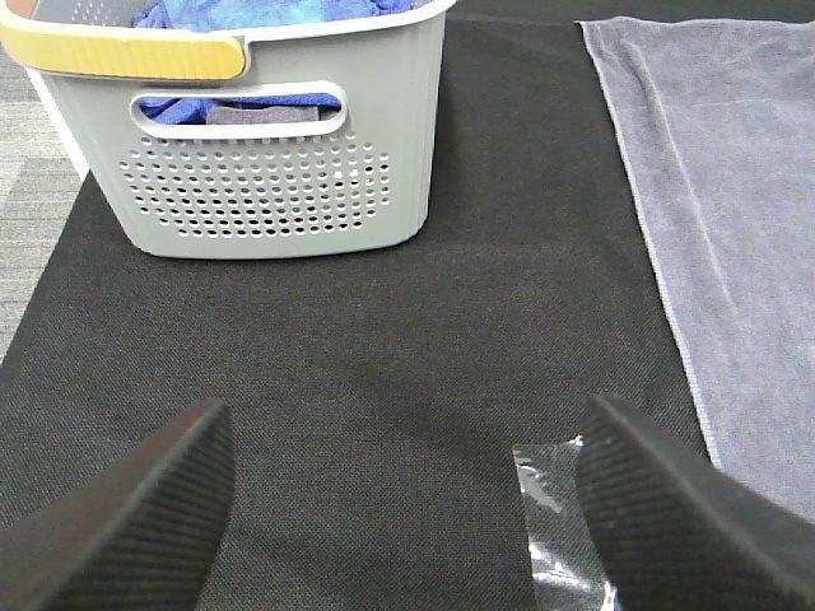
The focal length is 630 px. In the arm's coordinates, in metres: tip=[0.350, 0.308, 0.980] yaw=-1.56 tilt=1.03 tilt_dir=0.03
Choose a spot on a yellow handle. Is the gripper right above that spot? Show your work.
Yellow handle: pixel (126, 51)
Spot straight below the gripper: below the image
Offset right in the image ~ -0.139 m
Offset up in the image ~ 0.234 m
Image right, in the arm's axes = (cos(yaw), sin(yaw)) = (cos(-1.56), sin(-1.56)) = (0.011, -1.000)
Image up, in the arm's axes = (-sin(yaw), cos(yaw)) = (1.000, 0.011)
Move = offset right * image right + offset up * image up = -0.139 * (0.011, -1.000) + 0.234 * (1.000, 0.011) = (0.232, 0.142) m
New position = tip + move = (0.350, 0.308) + (0.232, 0.142) = (0.582, 0.450) m
Length of the move = sqrt(0.232**2 + 0.142**2) = 0.272 m
Lined up (within 0.02 m)? 0.272 >= 0.02, so no
